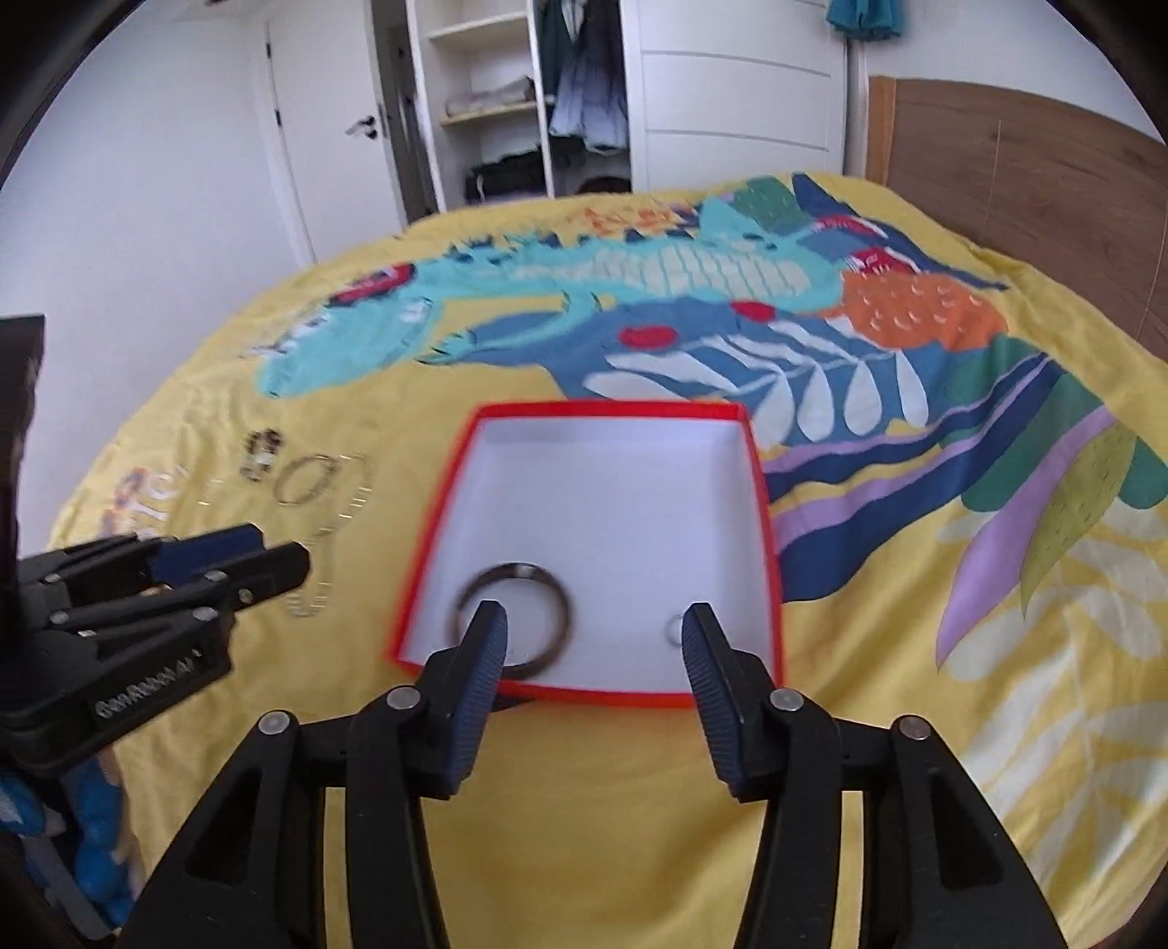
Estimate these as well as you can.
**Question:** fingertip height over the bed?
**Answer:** 114mm

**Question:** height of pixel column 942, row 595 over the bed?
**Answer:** 15mm

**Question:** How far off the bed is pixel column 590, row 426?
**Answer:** 17mm

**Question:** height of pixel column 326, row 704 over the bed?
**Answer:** 0mm

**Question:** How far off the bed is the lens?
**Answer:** 235mm

